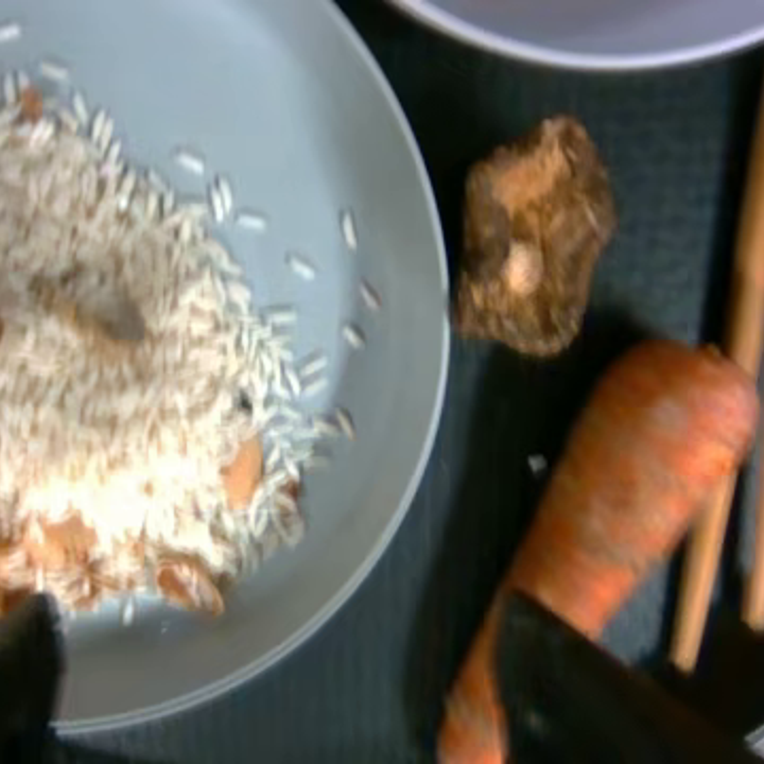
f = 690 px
If this photo were flipped vertically, would the carrot at (658, 442) appear on the right or left side of the gripper? Return JSON.
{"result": "right"}
Suppose a robot must pull the bowl at (692, 41), not push it, so it ends up further off-centre in the image. Which side of the bowl at (692, 41) should the gripper hold, left or right? Return JSON.
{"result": "right"}
On which side of the carrot at (658, 442), left or right as the camera sees it, should a brace go so it doesn't tip when the gripper pulls it sideways? Return JSON.
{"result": "left"}
